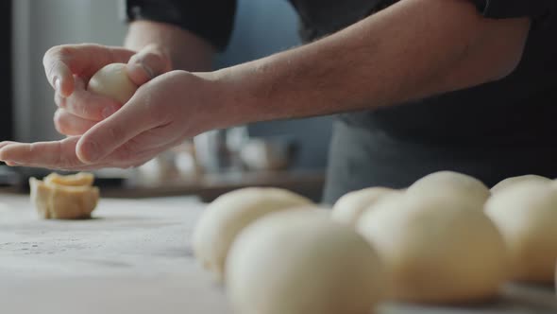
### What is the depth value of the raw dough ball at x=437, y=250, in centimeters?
54.0 centimeters

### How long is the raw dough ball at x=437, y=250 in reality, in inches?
3.2 inches

